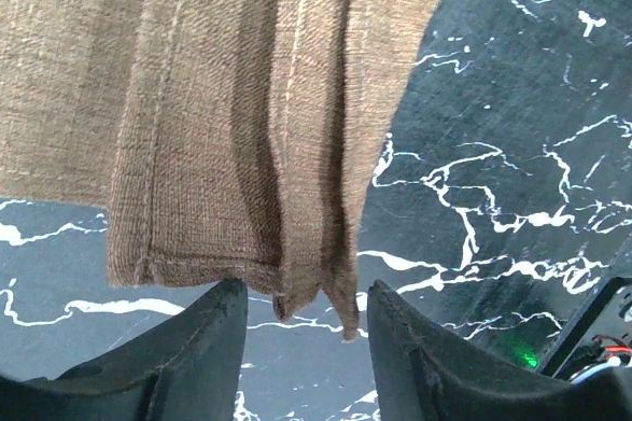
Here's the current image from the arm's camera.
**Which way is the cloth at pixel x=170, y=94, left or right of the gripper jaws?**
left

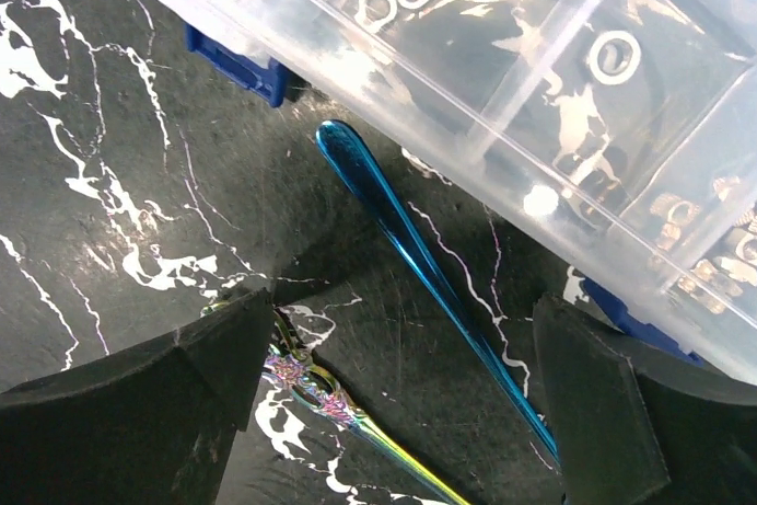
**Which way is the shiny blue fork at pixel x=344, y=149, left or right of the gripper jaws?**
left

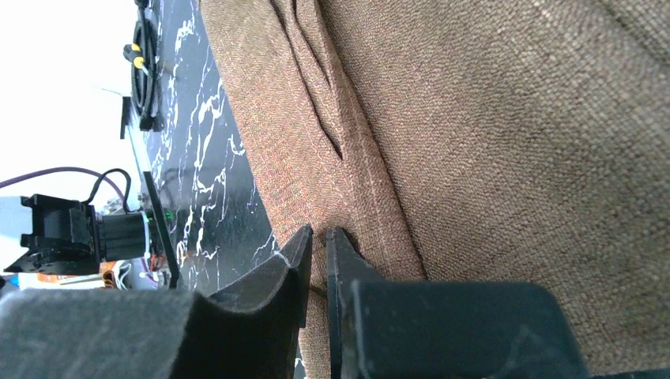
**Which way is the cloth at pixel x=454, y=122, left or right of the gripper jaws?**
right

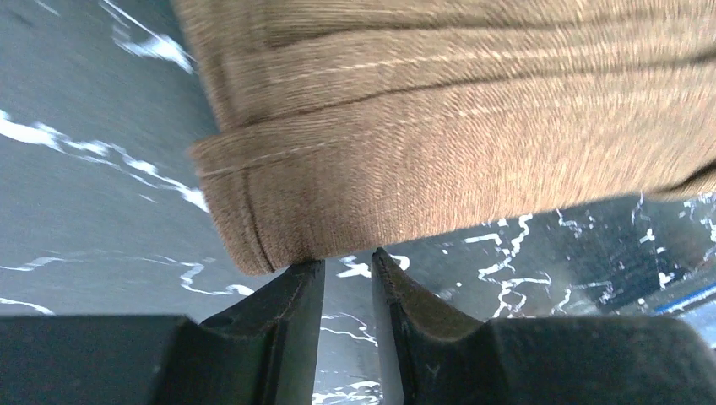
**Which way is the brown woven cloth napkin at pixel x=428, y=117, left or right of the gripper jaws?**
right

